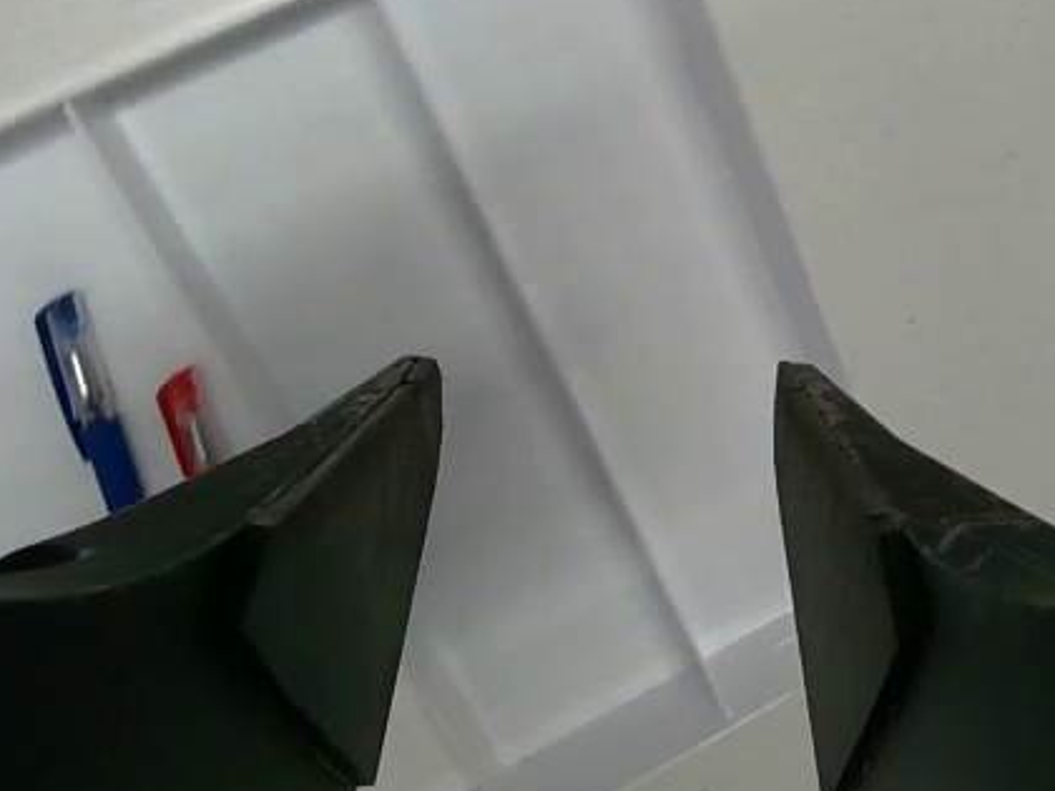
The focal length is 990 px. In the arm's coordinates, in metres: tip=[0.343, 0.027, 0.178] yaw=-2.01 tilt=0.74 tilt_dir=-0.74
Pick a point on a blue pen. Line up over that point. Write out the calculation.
Blue pen: at (64, 327)
Spot straight below the gripper: (491, 233)
Gap right in the image: about -0.121 m
Gap up in the image: about -0.022 m
Image right, in the arm's axes = (cos(yaw), sin(yaw)) = (cos(-2.01), sin(-2.01)) = (-0.425, -0.905)
Image up, in the arm's axes = (-sin(yaw), cos(yaw)) = (0.905, -0.425)
Move = gap right * image right + gap up * image up = -0.121 * (-0.425, -0.905) + (-0.022) * (0.905, -0.425) = (0.032, 0.119) m
Goal = tip + move = (0.343, 0.027) + (0.032, 0.119) = (0.375, 0.146) m
Length of the move = sqrt(0.032^2 + 0.119^2) = 0.123 m
Lined up already (within 0.02 m)? 0.123 >= 0.02, so no
